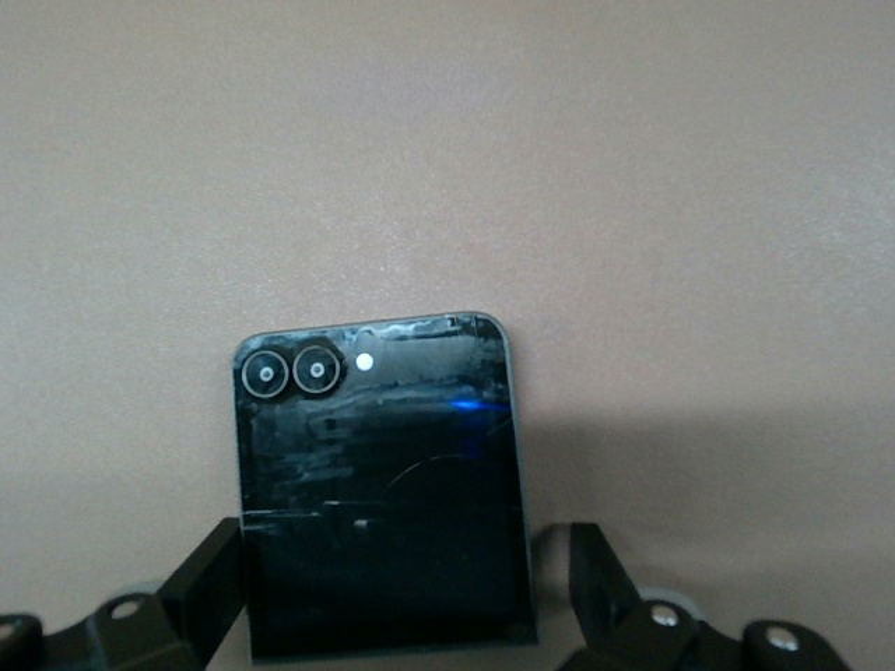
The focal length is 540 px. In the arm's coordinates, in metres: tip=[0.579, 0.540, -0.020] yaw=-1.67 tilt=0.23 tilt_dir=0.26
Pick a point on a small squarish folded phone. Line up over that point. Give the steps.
Small squarish folded phone: pixel (379, 491)
Where the gripper would land: (415, 534)
Gap right in the image ~ -0.004 m
Gap up in the image ~ 0.019 m
Image right, in the arm's axes = (cos(yaw), sin(yaw)) = (cos(-1.67), sin(-1.67)) = (-0.099, -0.995)
Image up, in the arm's axes = (-sin(yaw), cos(yaw)) = (0.995, -0.099)
Move = gap right * image right + gap up * image up = -0.004 * (-0.099, -0.995) + 0.019 * (0.995, -0.099) = (0.019, 0.002) m
New position = tip + move = (0.579, 0.540) + (0.019, 0.002) = (0.598, 0.542) m
Length of the move = sqrt(0.019**2 + 0.002**2) = 0.019 m
Lined up already (within 0.02 m)? 0.019 < 0.02, so yes
